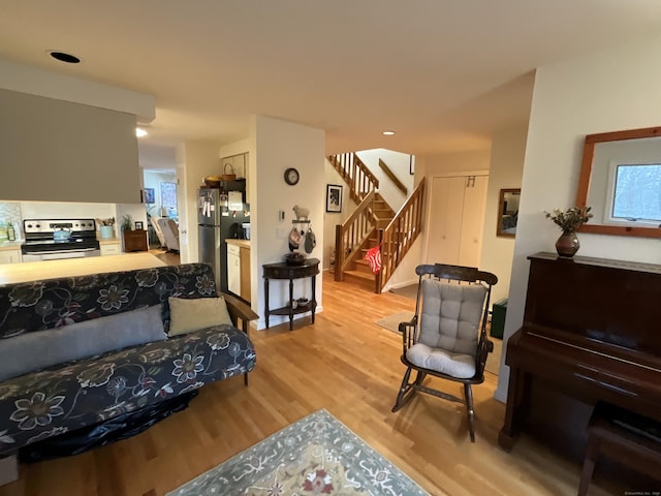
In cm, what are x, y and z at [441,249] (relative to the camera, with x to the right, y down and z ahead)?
(200, 3, 543)

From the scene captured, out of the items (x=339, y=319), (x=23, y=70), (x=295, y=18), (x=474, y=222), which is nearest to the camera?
(x=295, y=18)

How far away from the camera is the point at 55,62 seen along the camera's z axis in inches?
82.4

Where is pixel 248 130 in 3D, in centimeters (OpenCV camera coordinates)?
(-108, -153, 394)

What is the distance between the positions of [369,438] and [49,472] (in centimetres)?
179

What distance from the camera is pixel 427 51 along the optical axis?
70.4 inches

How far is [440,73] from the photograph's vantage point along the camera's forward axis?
2086 mm

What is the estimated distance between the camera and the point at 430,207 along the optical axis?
548 cm

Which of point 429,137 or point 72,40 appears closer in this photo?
point 72,40

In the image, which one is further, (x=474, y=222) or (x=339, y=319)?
(x=474, y=222)

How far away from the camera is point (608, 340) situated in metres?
1.63

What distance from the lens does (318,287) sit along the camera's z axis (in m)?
4.07

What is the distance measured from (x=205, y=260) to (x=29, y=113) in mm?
3064

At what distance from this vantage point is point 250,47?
180cm

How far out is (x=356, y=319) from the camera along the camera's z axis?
3928 mm

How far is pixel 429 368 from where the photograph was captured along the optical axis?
202 centimetres

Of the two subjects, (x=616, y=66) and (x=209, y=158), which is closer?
(x=616, y=66)

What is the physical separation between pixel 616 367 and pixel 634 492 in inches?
28.3

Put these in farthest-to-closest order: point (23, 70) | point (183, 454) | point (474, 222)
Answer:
point (474, 222), point (23, 70), point (183, 454)

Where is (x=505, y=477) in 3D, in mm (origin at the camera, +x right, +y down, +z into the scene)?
(965, 1267, 1659)

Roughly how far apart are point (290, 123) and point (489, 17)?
2.36 metres

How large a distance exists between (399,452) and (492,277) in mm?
1306

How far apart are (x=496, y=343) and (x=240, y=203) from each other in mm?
3804
